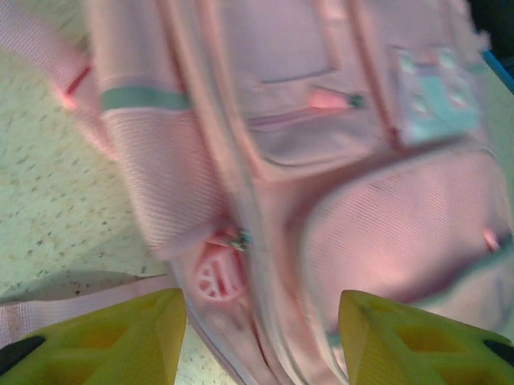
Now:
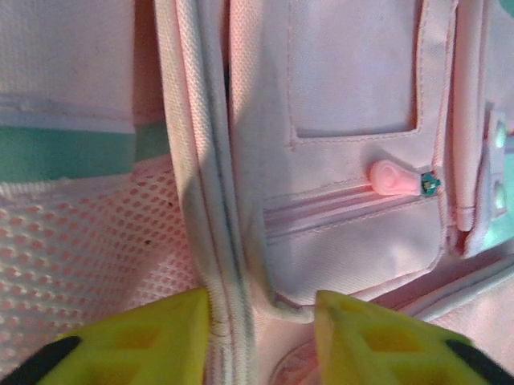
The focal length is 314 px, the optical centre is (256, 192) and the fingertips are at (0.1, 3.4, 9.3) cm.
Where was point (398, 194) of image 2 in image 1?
[334, 108]
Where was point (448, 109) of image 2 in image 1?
[361, 56]
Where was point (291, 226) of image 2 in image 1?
[266, 128]
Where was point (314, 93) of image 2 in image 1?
[265, 59]
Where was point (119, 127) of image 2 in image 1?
[170, 86]
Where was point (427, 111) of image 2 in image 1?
[344, 59]
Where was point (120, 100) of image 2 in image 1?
[168, 76]
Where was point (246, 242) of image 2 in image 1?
[240, 134]
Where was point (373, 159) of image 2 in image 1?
[312, 90]
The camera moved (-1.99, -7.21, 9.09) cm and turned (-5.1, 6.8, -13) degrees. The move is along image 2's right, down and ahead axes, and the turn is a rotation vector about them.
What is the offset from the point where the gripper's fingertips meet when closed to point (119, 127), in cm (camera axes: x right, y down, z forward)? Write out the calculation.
Same point in image 1: (170, 86)
Lens distortion: small
Without the rotation = (170, 86) rotated by (5.1, -6.8, 13) degrees = (156, 27)
Parallax in y = 27 - 127 = -100 px
Pixels from centre = 27 - 192 = -165 px
Depth = (focal length · move down - pixels from centre · move ahead) / parallax = (314 · (-7.21) - (-165) · 9.09) / (-100) = (-2263.94 - (-1499.85)) / (-100) = -764.09 / (-100) = 7.6 cm
Right of the camera = (x - centre x) · depth / focal length = (119 - 256) · 7.6 / 314 = -3.3 cm
Down from the camera = (y - centre y) · depth / focal length = (127 - 192) · 7.6 / 314 = -1.6 cm
From the fingertips = (right, down, depth) - fingertips = (-3.3, -1.6, 7.6) - (0.1, 3.4, 9.3) = (-3.4, -5.0, -1.7) cm
Would the fingertips close on that exact spot? no
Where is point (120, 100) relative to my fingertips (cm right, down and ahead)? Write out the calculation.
Same point in image 1: (168, 76)
Lens distortion: small
Without the rotation = (168, 76) rotated by (5.1, -6.8, 13) degrees = (156, 15)
Parallax in y = 15 - 100 = -85 px
Pixels from centre = 15 - 192 = -177 px
Depth = (focal length · move down - pixels from centre · move ahead) / parallax = (314 · (-7.21) - (-177) · 9.09) / (-85) = (-2263.94 - (-1608.93)) / (-85) = -655.01 / (-85) = 7.7 cm
Right of the camera = (x - centre x) · depth / focal length = (120 - 256) · 7.7 / 314 = -3.3 cm
Down from the camera = (y - centre y) · depth / focal length = (100 - 192) · 7.7 / 314 = -2.3 cm
From the fingertips = (right, down, depth) - fingertips = (-3.3, -2.3, 7.7) - (0.1, 3.4, 9.3) = (-3.4, -5.7, -1.6) cm
Would the fingertips close on that exact spot? no
